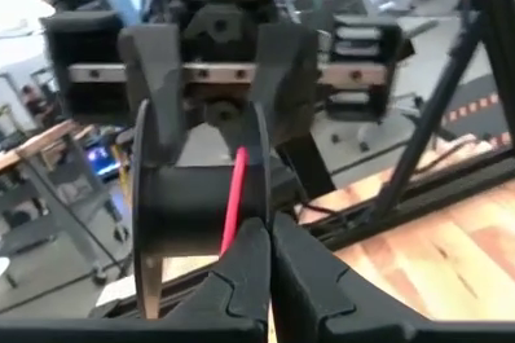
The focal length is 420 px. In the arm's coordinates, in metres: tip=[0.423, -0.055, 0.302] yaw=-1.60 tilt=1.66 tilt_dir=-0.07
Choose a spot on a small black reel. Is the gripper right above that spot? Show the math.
Small black reel: at (190, 210)
Spot straight below the gripper: below the picture
Error right in the picture: about -0.019 m
Error up in the picture: about 0.012 m
Picture right, in the arm's axes = (cos(yaw), sin(yaw)) = (cos(-1.60), sin(-1.60)) = (-0.029, -1.000)
Picture up, in the arm's axes = (-sin(yaw), cos(yaw)) = (1.000, -0.029)
Move = error right * picture right + error up * picture up = -0.019 * (-0.029, -1.000) + 0.012 * (1.000, -0.029) = (0.013, 0.019) m
Goal = tip + move = (0.423, -0.055) + (0.013, 0.019) = (0.436, -0.036) m
Length of the move = sqrt(0.013^2 + 0.019^2) = 0.023 m
Lined up (within 0.02 m)? 0.023 >= 0.02, so no
